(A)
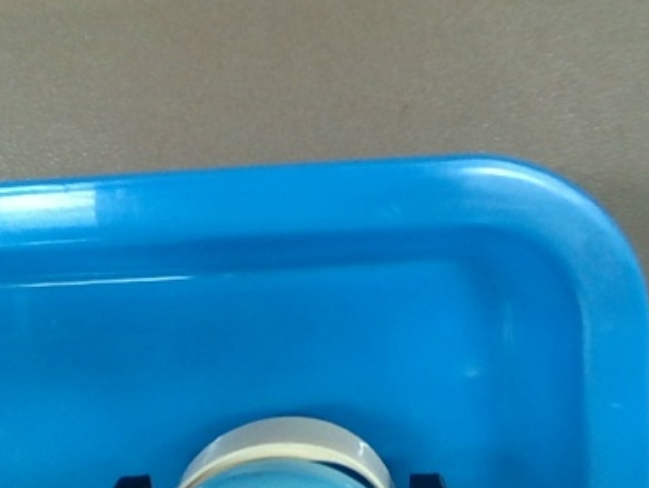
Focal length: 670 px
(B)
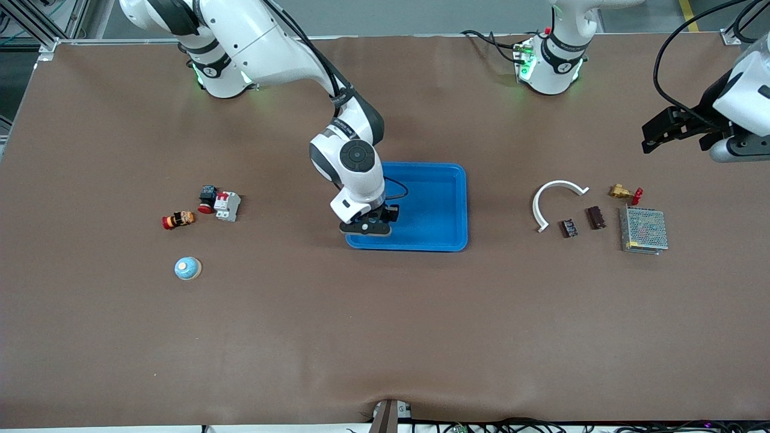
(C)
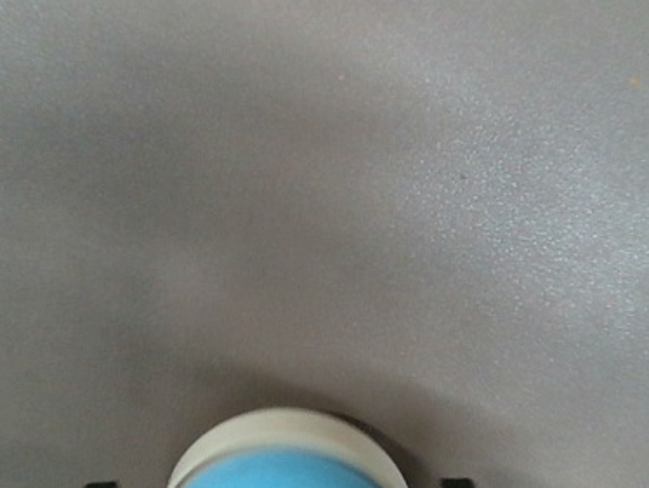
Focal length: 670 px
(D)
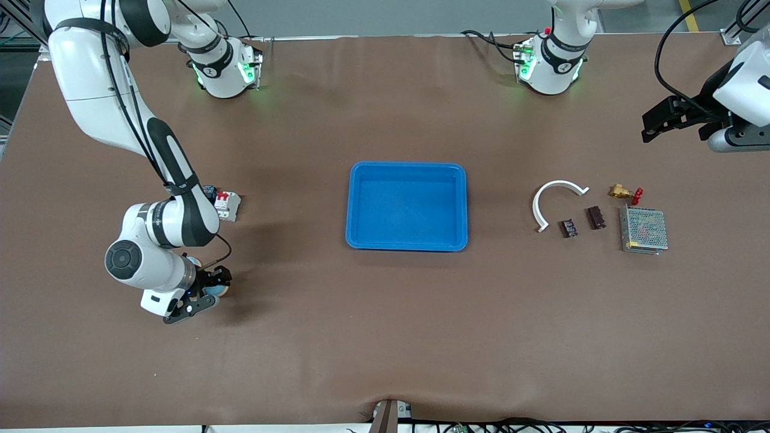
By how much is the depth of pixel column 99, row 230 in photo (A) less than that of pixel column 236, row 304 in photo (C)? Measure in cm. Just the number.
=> 2
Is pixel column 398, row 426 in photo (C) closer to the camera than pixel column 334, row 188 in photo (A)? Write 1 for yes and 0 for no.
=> 0
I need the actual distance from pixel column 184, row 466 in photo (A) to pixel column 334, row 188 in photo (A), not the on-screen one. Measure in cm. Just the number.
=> 9
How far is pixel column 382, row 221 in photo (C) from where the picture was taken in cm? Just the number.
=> 16
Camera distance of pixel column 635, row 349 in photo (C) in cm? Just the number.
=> 16
